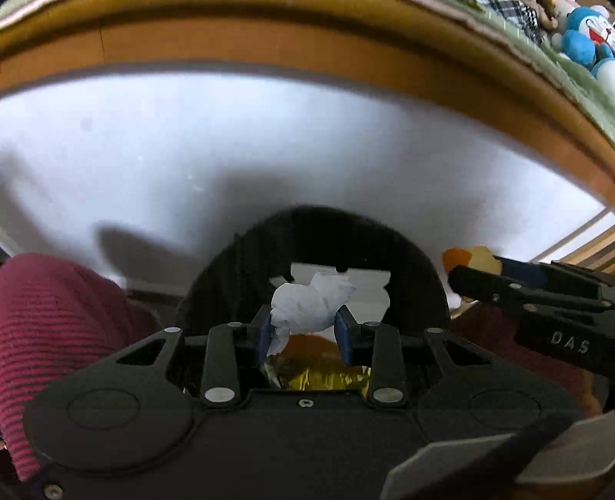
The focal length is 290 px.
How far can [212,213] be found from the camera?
345 millimetres

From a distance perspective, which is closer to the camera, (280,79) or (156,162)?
(280,79)

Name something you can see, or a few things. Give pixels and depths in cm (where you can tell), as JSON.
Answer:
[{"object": "gold crinkled foil wrapper", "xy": [318, 378]}, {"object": "round black-lined trash bin", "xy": [230, 277], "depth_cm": 29.4}, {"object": "crumpled white paper tissue wad", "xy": [307, 307], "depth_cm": 14.0}]

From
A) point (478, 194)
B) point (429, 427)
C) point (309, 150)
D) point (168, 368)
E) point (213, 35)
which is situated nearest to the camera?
point (429, 427)

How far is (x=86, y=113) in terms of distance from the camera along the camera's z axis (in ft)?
0.63

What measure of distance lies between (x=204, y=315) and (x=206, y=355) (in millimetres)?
222

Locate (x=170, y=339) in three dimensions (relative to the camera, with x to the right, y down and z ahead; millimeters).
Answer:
(-44, 32, 83)

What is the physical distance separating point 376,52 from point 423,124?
3.88 inches

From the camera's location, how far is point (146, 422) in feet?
0.15

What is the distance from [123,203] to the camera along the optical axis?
12.60 inches

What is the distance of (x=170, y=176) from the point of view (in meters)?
0.28

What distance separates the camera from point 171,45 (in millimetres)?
137

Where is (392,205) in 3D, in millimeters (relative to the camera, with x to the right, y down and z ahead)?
(103, -44, 327)

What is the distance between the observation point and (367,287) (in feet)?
1.19

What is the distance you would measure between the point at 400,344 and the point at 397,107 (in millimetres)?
196

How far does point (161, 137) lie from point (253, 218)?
15.5cm

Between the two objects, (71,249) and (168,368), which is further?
(71,249)

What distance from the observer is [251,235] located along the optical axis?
30.5cm
